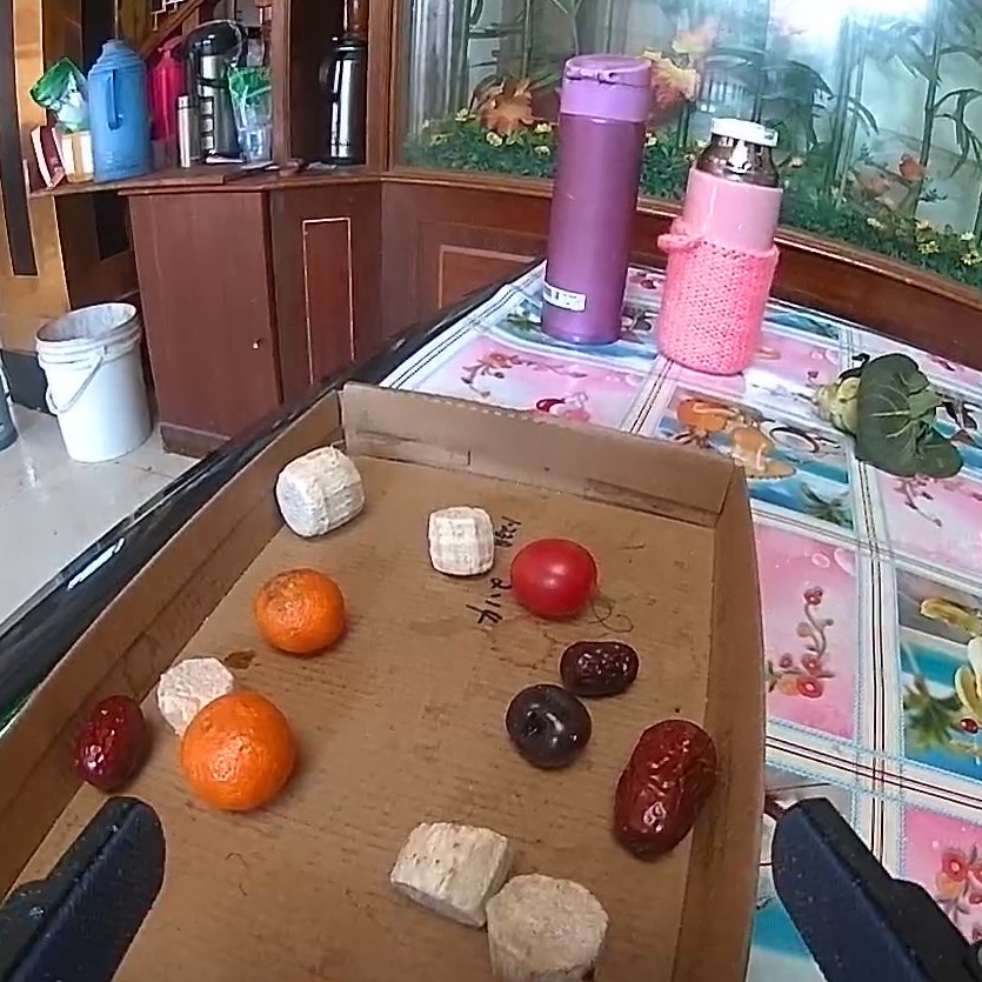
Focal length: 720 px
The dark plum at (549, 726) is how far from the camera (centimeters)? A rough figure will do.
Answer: The dark plum at (549, 726) has a depth from the camera of 22 cm.
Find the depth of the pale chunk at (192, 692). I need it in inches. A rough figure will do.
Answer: Measured from the camera, the pale chunk at (192, 692) is 9 in away.
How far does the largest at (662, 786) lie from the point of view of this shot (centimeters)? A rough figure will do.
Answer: The largest at (662, 786) sits 20 cm from the camera.
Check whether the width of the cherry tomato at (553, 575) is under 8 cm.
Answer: Yes
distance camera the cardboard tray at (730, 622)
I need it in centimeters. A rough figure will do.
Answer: The cardboard tray at (730, 622) lies at roughly 27 cm from the camera.
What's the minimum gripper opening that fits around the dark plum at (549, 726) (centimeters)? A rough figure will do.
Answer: To grasp the dark plum at (549, 726), the gripper must open about 3 cm.
